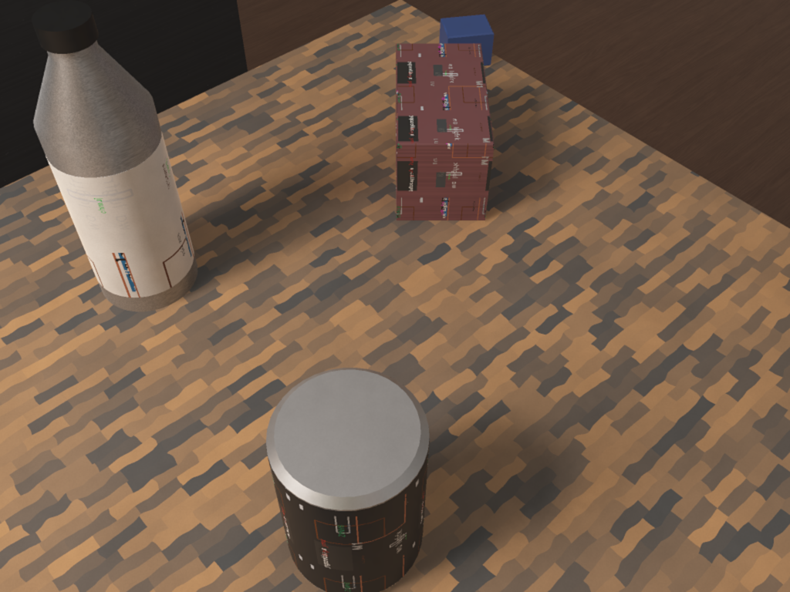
Out of the box located at <442, 132> and the can located at <350, 478>, which is closer in?
A. the can
B. the box
Answer:
A
Who's farther from the camera here, the bottle located at <111, 164> or point <273, 468>?
A. point <273, 468>
B. the bottle located at <111, 164>
Answer:
B
Measure the straight-line distance from the bottle located at <111, 164> to the can located at <350, 478>.
A. 0.114 meters
B. 0.163 meters
C. 0.232 meters
Answer:
C
Which one is more in the foreground, point <710, 208> or point <214, 388>?
A. point <710, 208>
B. point <214, 388>
Answer:
B
